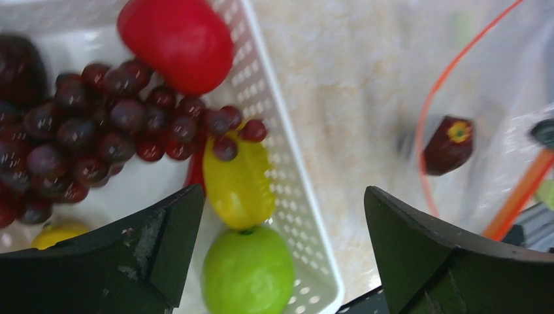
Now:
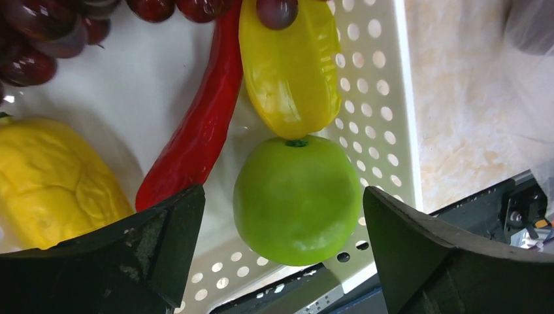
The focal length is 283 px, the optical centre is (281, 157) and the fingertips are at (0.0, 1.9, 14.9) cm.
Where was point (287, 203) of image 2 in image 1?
[236, 276]
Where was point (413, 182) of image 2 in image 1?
[328, 255]
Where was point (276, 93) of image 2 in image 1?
[228, 199]
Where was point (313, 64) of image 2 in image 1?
[251, 179]
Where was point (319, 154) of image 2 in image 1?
[259, 239]
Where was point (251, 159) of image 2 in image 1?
[213, 245]
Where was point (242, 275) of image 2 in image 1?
out of view
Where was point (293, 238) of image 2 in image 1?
[241, 302]
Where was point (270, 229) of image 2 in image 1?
[223, 296]
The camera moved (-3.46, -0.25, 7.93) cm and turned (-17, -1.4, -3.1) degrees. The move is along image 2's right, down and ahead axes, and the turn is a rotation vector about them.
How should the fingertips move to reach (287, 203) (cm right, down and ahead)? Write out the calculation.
Match in image 1: (236, 276)
Lens distortion: small
With the camera's turn undone = (236, 276) rotated by (17, 1.4, 3.1) degrees = (242, 183)
Shift in x = 242 - 287 = -45 px
Pixels from centre = 242 - 281 = -39 px
Depth = (focal length · move right - pixels from centre · move ahead) / shift = (283 · (-3.46) - (-39) · 7.93) / (-45) = (-979.18 - (-309.27)) / (-45) = -669.91 / (-45) = 14.9 cm
Right of the camera = (x - centre x) · depth / focal length = (287 - 281) · 14.9 / 283 = 0.3 cm
Down from the camera = (y - centre y) · depth / focal length = (203 - 157) · 14.9 / 283 = 2.4 cm
From the fingertips = (right, down, depth) - fingertips = (0.3, 2.4, 14.9) - (0.0, 1.9, 14.9) = (0.3, 0.5, 0.0) cm
Is that point where the fingertips would close? yes
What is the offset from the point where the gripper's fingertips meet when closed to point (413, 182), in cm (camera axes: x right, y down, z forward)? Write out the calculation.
Match in image 1: (328, 255)
Lens distortion: small
With the camera's turn undone = (328, 255) rotated by (17, 1.4, 3.1) degrees = (329, 170)
Shift in x = 329 - 413 = -84 px
Pixels from centre = 329 - 281 = 48 px
Depth = (focal length · move right - pixels from centre · move ahead) / shift = (283 · (-3.46) - 48 · 7.93) / (-84) = (-979.18 - 380.64) / (-84) = -1359.82 / (-84) = 16.2 cm
Right of the camera = (x - centre x) · depth / focal length = (413 - 281) · 16.2 / 283 = 7.6 cm
Down from the camera = (y - centre y) · depth / focal length = (182 - 157) · 16.2 / 283 = 1.4 cm
From the fingertips = (right, down, depth) - fingertips = (7.6, 1.4, 16.2) - (0.0, 1.9, 14.9) = (7.6, -0.5, 1.3) cm
Is that point where the fingertips would close? no
